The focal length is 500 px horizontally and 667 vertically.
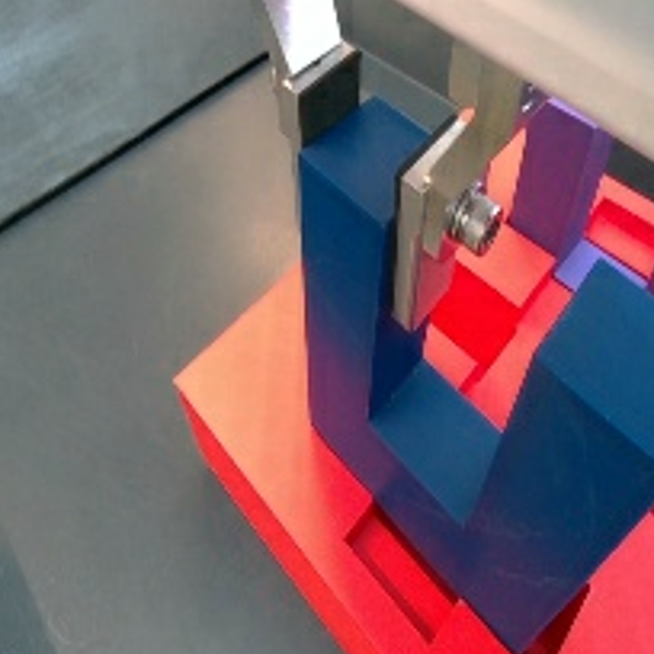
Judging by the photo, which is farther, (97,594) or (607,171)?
(607,171)

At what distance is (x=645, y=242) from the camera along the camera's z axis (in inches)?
10.30

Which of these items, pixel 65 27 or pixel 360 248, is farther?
pixel 65 27

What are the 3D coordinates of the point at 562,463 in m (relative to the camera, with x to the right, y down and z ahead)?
(0.054, 0.024, 0.112)

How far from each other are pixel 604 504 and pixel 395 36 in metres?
0.413

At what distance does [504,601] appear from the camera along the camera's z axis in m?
0.155

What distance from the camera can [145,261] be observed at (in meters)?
0.346

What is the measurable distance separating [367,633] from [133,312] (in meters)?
0.225

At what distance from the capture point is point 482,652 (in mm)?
162

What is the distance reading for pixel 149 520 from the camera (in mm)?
252

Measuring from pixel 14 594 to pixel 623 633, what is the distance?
0.856ft

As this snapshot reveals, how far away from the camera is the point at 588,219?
259 mm

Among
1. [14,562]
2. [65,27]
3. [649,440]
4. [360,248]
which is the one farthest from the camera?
[65,27]

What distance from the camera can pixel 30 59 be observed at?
1.258 feet

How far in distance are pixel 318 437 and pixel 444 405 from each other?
54 millimetres

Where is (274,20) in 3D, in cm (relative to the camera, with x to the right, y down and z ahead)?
(-1.3, -5.7, 12.7)

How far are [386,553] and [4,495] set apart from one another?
20.6 cm

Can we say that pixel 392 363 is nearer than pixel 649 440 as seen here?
No

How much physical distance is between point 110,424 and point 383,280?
0.677 feet

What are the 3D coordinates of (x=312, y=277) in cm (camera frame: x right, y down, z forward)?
(-0.4, -1.2, 16.0)

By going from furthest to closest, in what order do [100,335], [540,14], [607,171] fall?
1. [607,171]
2. [100,335]
3. [540,14]

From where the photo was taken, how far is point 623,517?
10.4 cm

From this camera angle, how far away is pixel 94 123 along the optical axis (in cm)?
39.9
